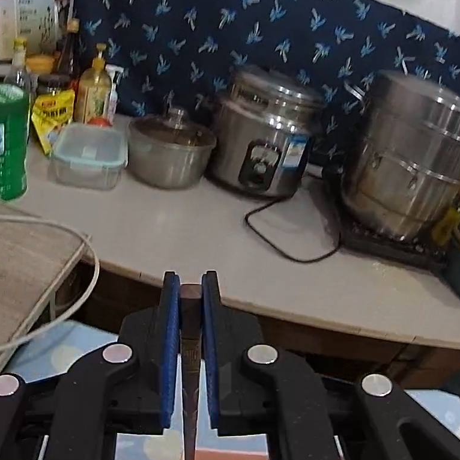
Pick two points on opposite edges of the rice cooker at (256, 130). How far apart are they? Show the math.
Real span: about 21.6 cm
Edges: (214, 121), (312, 143)
Span in the image = sqrt((312 - 214)^2 + (143 - 121)^2) = 100 px
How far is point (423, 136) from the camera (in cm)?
58.8
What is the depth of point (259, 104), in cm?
72.8
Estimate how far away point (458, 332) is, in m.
0.524
